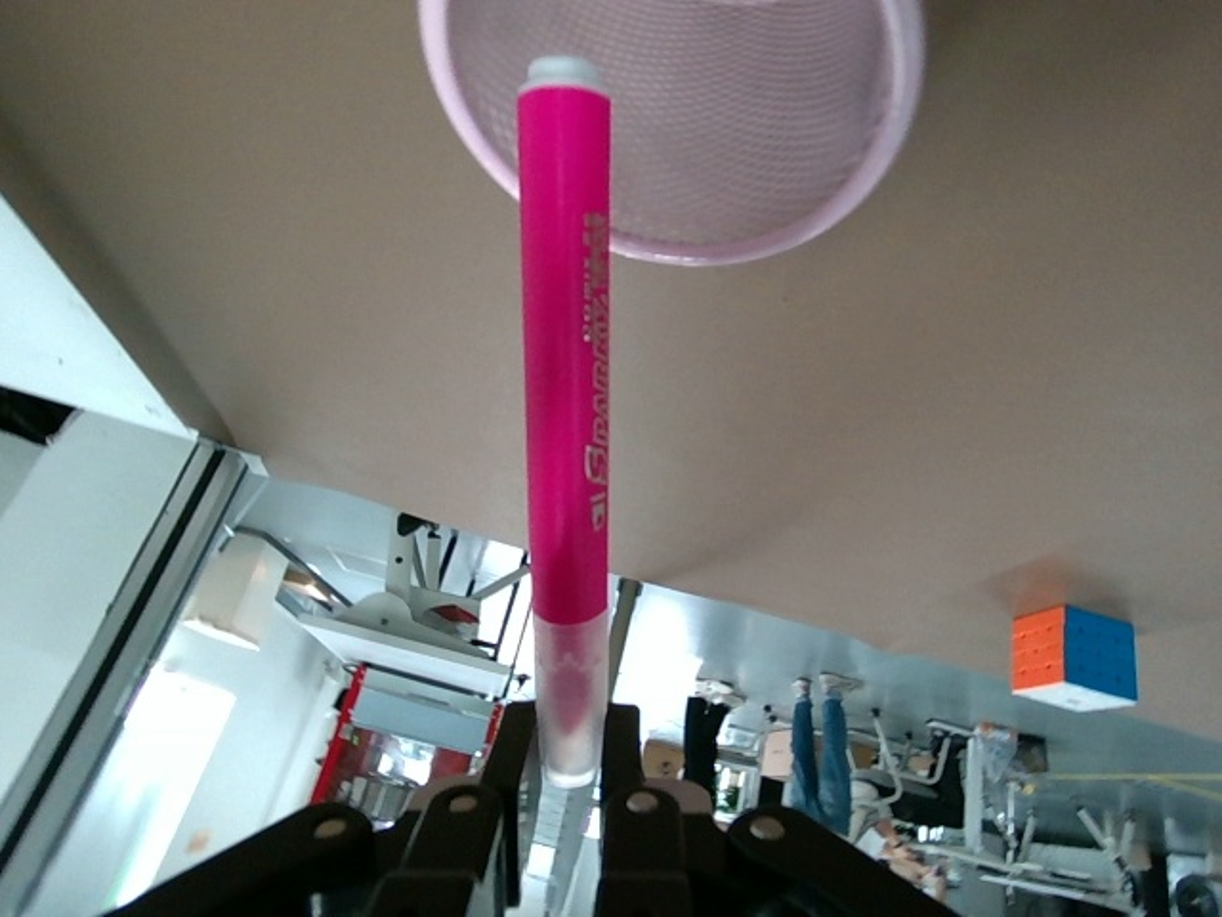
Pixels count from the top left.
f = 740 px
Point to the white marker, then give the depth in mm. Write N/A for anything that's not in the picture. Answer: N/A
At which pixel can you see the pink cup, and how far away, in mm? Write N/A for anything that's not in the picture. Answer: (764, 182), 178 mm
